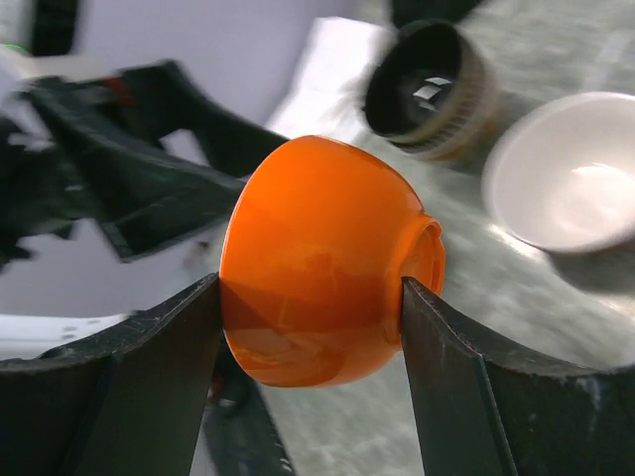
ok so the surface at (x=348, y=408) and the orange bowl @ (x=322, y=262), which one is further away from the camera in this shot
That would be the surface at (x=348, y=408).
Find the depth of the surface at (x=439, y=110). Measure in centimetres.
Maybe 32.1 centimetres.
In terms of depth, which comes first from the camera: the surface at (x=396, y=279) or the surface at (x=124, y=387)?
The surface at (x=124, y=387) is in front.
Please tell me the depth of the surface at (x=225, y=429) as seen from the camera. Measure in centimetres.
The camera is 52.9 centimetres from the surface at (x=225, y=429).
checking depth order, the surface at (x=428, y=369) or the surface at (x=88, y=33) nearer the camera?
That would be the surface at (x=428, y=369).
